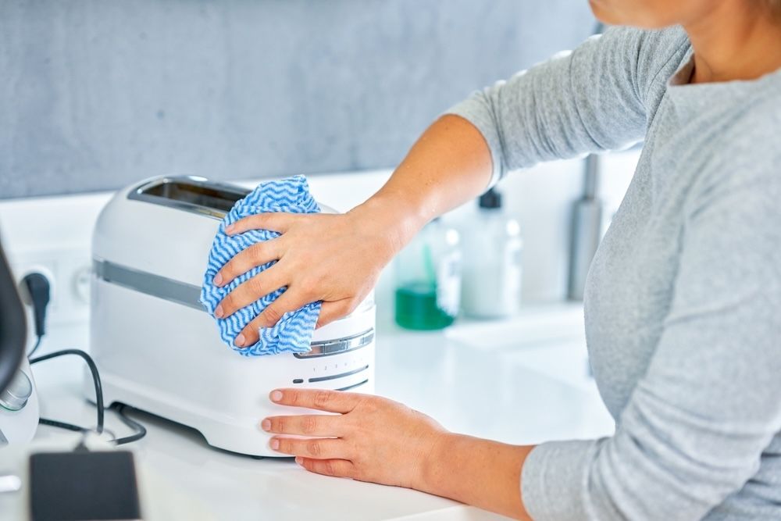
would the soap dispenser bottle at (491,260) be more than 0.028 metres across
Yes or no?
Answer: yes
